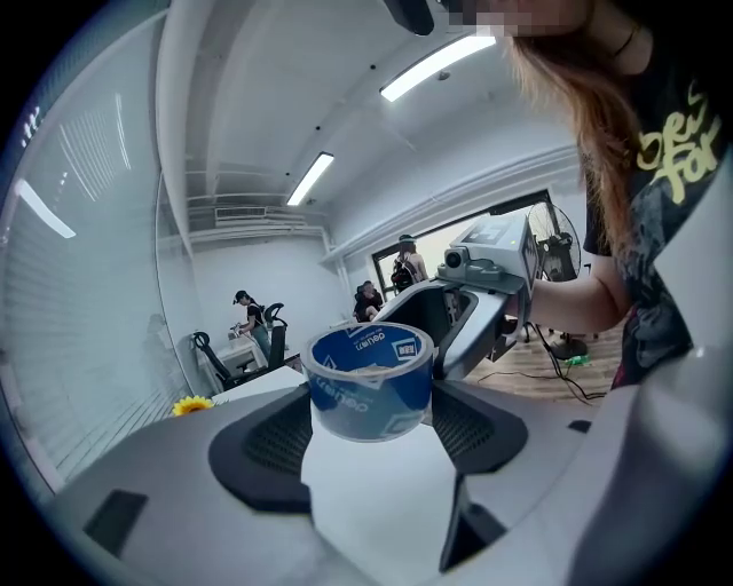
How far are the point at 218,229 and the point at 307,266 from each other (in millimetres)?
2033

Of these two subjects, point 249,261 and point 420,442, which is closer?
point 420,442

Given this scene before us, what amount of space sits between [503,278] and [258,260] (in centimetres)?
390.8

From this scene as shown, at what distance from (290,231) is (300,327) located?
83.52 inches

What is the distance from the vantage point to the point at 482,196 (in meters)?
2.094

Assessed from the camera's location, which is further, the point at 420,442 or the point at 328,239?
the point at 328,239

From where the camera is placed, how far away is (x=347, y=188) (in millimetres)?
3372

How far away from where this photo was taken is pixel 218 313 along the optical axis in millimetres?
2487

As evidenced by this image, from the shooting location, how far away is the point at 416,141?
2.279 m

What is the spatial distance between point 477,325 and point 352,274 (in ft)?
13.876

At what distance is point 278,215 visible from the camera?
121.92 inches

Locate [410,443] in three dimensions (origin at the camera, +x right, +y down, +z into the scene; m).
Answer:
(0.078, 0.284, 0.260)

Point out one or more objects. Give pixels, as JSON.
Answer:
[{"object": "tape", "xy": [370, 385]}]

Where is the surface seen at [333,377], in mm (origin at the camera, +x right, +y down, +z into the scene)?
(-20, 46, 88)

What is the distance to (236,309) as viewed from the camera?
2734mm

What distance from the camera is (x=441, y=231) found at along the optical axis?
114.03 inches

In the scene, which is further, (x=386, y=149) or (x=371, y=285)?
(x=371, y=285)

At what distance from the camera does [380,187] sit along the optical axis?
296.1 cm
